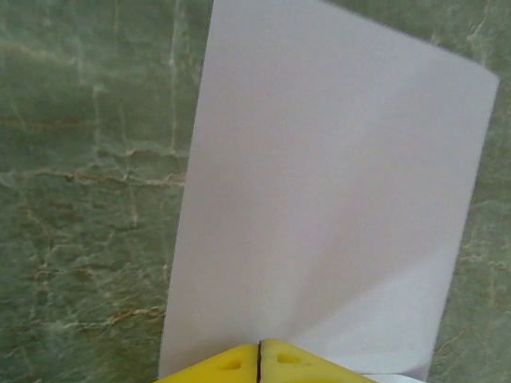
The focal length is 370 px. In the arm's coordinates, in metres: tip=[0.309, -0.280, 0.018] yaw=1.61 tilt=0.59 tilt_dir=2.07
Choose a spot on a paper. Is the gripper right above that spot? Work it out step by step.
Paper: at (340, 128)
Going straight down, the gripper lands at: (256, 352)
Gap right in the picture: about 0.026 m
Gap up in the picture: about 0.058 m
Picture right, in the arm's axes = (cos(yaw), sin(yaw)) = (cos(1.61), sin(1.61)) = (-0.039, 0.999)
Picture up, in the arm's axes = (-sin(yaw), cos(yaw)) = (-0.999, -0.039)
Move = gap right * picture right + gap up * picture up = 0.026 * (-0.039, 0.999) + 0.058 * (-0.999, -0.039) = (-0.059, 0.024) m
Target = tip + move = (0.309, -0.280) + (-0.059, 0.024) = (0.250, -0.256) m
Length of the move = sqrt((-0.059)^2 + 0.024^2) = 0.064 m
Lined up (within 0.02 m)? 0.064 >= 0.02, so no
